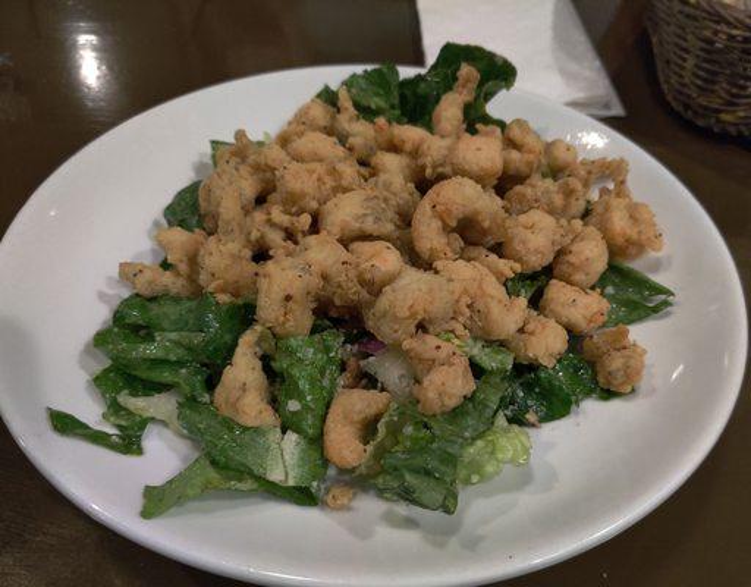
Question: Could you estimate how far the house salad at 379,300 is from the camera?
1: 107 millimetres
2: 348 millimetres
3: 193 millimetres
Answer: 2

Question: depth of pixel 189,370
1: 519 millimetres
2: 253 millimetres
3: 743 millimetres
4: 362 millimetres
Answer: 4

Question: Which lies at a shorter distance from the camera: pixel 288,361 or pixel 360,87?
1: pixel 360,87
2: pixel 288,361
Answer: 2

